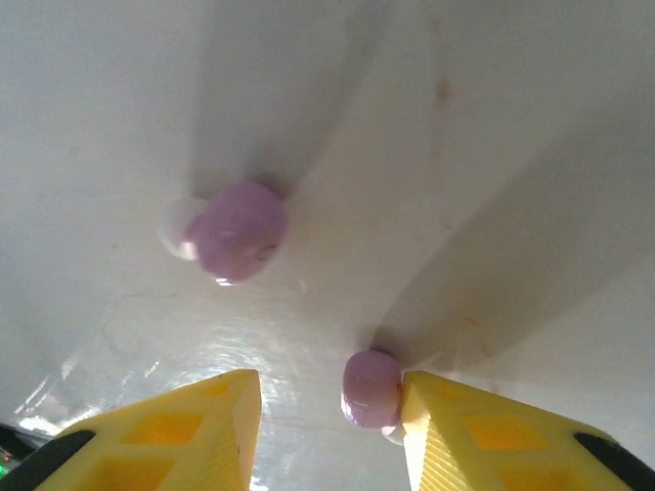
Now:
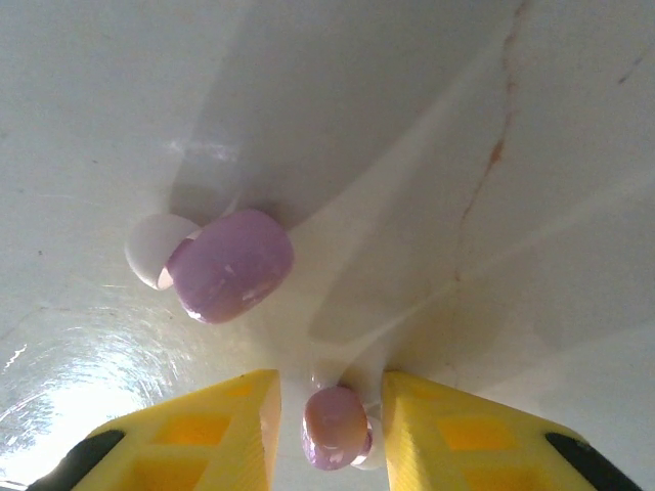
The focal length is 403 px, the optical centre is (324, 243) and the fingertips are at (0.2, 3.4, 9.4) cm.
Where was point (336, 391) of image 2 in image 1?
[368, 352]
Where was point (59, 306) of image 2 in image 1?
[137, 292]
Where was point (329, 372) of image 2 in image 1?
[362, 335]
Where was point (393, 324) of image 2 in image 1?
[406, 282]
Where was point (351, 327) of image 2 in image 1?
[369, 287]
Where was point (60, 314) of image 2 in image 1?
[140, 299]
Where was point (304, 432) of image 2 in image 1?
[342, 396]
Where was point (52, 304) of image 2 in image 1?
[132, 290]
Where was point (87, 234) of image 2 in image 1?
[141, 226]
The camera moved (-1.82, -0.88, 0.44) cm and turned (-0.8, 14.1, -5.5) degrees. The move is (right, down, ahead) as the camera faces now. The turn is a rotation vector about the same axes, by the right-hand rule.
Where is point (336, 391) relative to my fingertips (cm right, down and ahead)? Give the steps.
Same point in image 1: (368, 352)
Lens distortion: small
Corrected for the turn = (368, 352) rotated by (0.8, -14.1, 5.5) degrees = (258, 346)
Parallax in x = 258 - 336 = -78 px
Pixels from centre = 258 - 324 = -66 px
Depth = (focal length * move right - pixels from centre * move ahead) / parallax = (403 * (-1.82) - (-66) * 0.44) / (-78) = (-733.46 - (-29.04)) / (-78) = -704.42 / (-78) = 9.0 cm
Right of the camera = (x - centre x) * depth / focal length = (336 - 324) * 9.0 / 403 = 0.3 cm
Down from the camera = (y - centre y) * depth / focal length = (391 - 243) * 9.0 / 403 = 3.3 cm
Offset = (right, down, depth) - fingertips = (0.3, 3.3, 9.0) - (0.2, 3.4, 9.4) = (0.1, -0.1, -0.4) cm
If I closed now, would that point be between the fingertips? yes
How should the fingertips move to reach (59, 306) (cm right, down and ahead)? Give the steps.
Same point in image 1: (137, 292)
Lens distortion: small
Corrected for the turn = (137, 292) rotated by (0.8, -14.1, 5.5) degrees = (-6, 268)
Parallax in x = -6 - 59 = -65 px
Pixels from centre = -6 - 324 = -330 px
Depth = (focal length * move right - pixels from centre * move ahead) / parallax = (403 * (-1.82) - (-330) * 0.44) / (-65) = (-733.46 - (-145.2)) / (-65) = -588.26 / (-65) = 9.1 cm
Right of the camera = (x - centre x) * depth / focal length = (59 - 324) * 9.1 / 403 = -6.0 cm
Down from the camera = (y - centre y) * depth / focal length = (306 - 243) * 9.1 / 403 = 1.4 cm
Offset = (right, down, depth) - fingertips = (-6.0, 1.4, 9.1) - (0.2, 3.4, 9.4) = (-6.2, -2.0, -0.3) cm
If I closed now, would that point be between the fingertips? no
